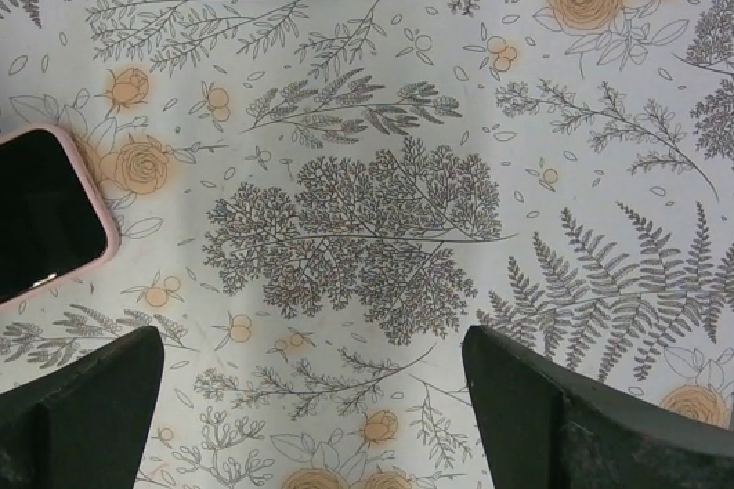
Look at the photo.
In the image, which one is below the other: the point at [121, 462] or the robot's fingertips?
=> The point at [121, 462]
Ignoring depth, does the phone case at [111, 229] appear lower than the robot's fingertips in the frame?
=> No
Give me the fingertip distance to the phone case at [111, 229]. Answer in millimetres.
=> Approximately 165 mm
